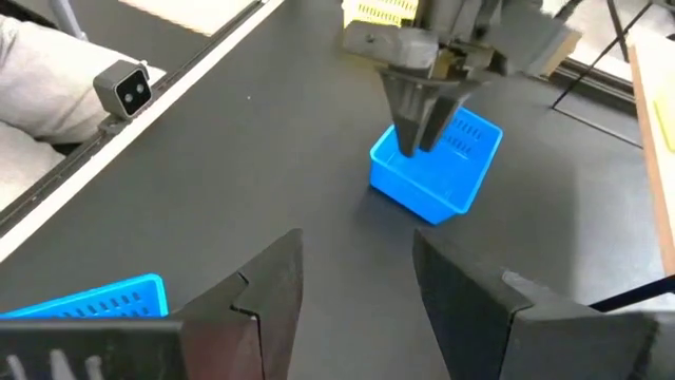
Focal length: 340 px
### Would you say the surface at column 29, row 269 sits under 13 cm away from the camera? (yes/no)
no

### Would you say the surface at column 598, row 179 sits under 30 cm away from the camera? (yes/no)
no

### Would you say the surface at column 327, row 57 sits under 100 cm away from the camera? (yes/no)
yes

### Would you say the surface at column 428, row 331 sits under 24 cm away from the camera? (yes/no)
no

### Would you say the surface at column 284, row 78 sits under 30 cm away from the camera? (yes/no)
no

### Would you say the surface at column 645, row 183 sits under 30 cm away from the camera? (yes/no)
no

